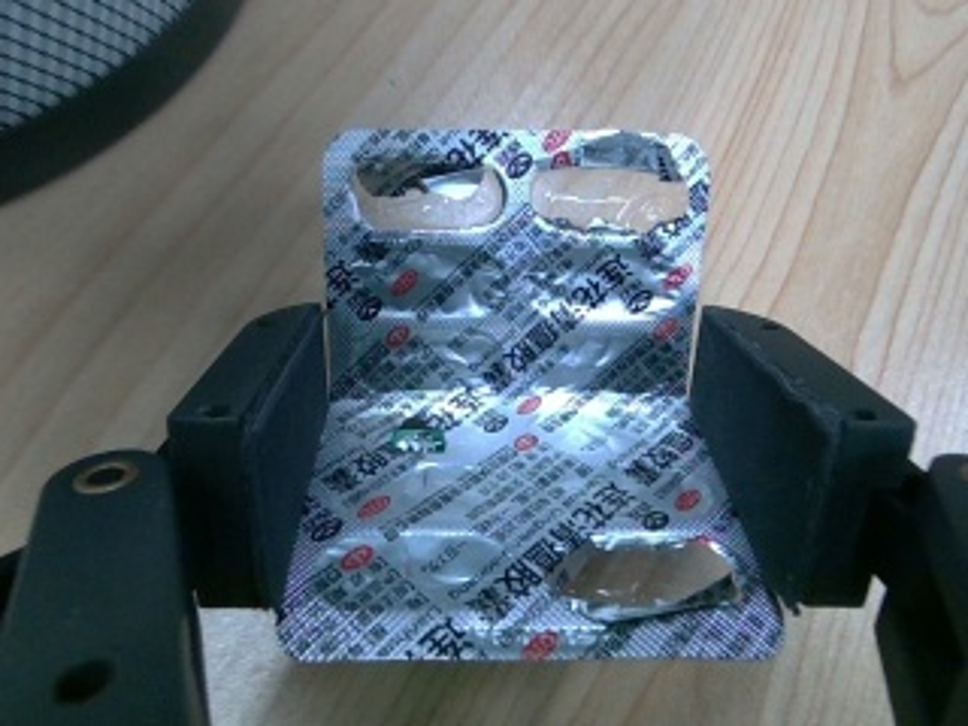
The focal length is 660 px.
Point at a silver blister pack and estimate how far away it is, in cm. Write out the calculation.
Pixel: (518, 527)
Opposite edges: (529, 131), (529, 657)
Size in pixels = 657 − 131 = 526 px
Actual size ≈ 6.3 cm
Depth = focal length × actual size / size in pixels = 660 × 6.3 / 526 = 7.9 cm
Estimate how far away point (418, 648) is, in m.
0.064
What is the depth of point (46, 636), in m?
0.048
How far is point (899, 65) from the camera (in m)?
0.160
